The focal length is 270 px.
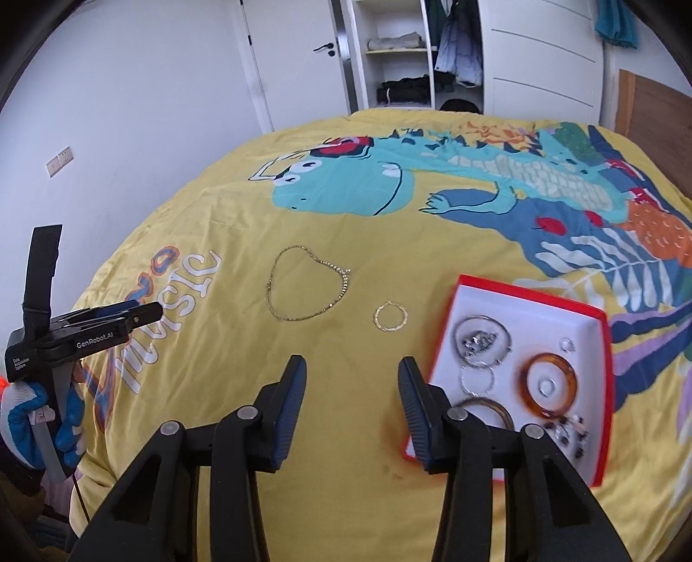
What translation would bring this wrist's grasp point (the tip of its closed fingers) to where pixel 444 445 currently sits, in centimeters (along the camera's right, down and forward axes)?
(2.7, 0.9, -6.1)

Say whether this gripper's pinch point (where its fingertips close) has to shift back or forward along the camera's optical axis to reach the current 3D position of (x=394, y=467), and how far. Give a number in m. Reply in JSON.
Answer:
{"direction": "forward", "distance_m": 0.072}

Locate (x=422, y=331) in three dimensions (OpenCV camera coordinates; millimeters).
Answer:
(79, 41, 289)

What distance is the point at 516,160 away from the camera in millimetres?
540

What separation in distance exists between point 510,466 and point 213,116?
2.321 meters

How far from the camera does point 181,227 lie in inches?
21.86

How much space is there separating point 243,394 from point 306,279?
0.179 m

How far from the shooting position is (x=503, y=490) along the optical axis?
0.163 meters

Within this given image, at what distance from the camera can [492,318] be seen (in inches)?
11.10

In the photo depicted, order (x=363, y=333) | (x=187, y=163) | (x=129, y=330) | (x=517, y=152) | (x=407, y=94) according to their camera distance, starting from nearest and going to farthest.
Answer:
(x=129, y=330) → (x=363, y=333) → (x=517, y=152) → (x=407, y=94) → (x=187, y=163)

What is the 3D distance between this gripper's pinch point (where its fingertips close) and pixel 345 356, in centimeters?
16.0

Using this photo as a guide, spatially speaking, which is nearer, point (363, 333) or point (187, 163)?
point (363, 333)

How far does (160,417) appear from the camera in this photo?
247 millimetres

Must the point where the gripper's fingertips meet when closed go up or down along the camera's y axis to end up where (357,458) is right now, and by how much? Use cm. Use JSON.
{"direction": "down", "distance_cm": 11.4}

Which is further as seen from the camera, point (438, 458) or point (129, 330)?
point (129, 330)

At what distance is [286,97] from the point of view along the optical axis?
5.648 feet

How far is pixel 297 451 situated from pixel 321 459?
2.5cm

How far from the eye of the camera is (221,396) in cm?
26.7

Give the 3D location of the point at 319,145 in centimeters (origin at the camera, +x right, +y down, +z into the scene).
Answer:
(-10.6, -48.6, 76.6)

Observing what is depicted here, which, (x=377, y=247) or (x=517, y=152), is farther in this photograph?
(x=517, y=152)

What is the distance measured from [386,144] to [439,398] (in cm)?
74.2

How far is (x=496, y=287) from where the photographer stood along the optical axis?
0.908 feet

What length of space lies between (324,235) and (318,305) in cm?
14.0

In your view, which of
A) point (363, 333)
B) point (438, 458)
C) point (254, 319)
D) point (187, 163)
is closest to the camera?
point (438, 458)

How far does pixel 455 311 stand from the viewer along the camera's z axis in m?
0.296

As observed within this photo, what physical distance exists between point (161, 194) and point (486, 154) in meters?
1.792

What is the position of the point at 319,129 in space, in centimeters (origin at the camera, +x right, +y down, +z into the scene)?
(-13.3, -68.3, 94.4)
